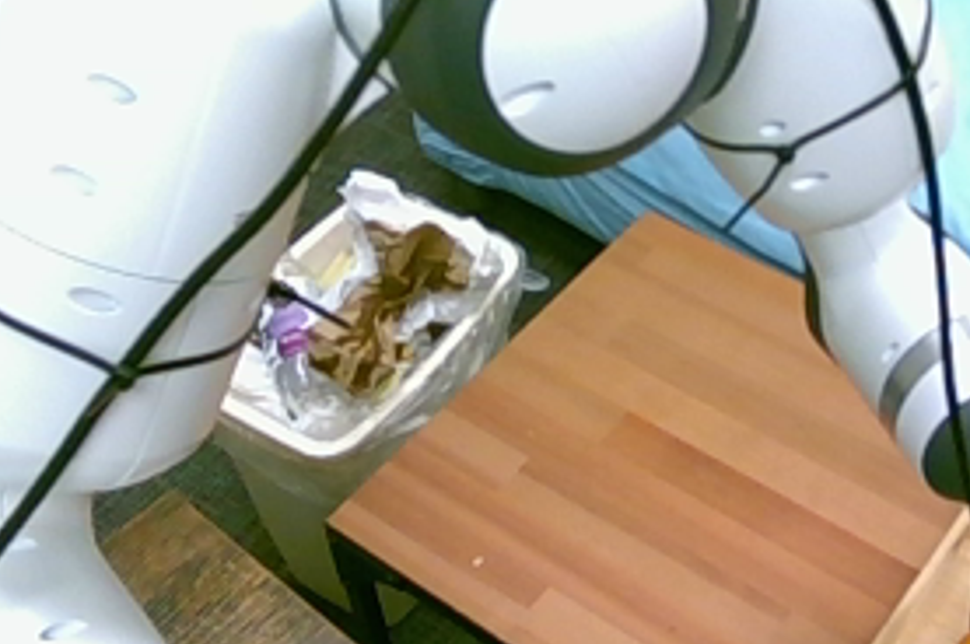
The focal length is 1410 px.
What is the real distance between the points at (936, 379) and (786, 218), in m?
0.202
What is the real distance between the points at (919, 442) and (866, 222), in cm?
22.3
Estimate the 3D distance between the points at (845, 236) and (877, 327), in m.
0.216
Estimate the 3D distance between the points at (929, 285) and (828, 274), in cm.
6.0
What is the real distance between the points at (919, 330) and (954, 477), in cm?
8.2
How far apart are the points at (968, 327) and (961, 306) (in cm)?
1.7
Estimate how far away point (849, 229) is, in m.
0.564
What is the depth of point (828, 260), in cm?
59.7
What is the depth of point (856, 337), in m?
0.785
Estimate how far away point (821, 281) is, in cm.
77.1
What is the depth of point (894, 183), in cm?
54.5
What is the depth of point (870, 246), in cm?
57.4
